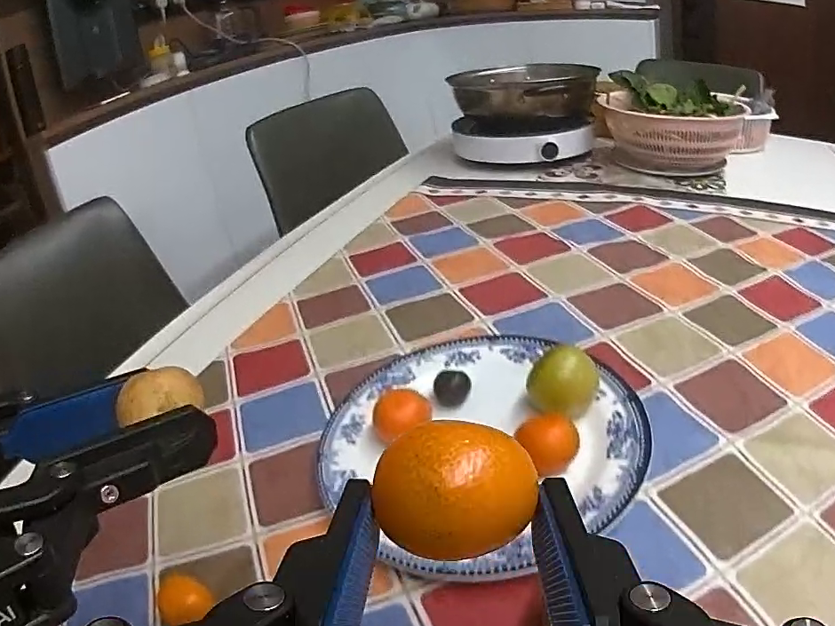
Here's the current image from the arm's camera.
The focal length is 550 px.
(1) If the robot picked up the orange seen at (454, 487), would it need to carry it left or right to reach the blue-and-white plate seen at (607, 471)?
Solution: right
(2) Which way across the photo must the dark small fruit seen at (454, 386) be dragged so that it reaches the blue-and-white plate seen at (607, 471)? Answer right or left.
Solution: right
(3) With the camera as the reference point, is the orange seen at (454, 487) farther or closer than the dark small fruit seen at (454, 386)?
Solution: closer
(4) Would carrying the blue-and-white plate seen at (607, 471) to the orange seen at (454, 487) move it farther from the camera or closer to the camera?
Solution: closer
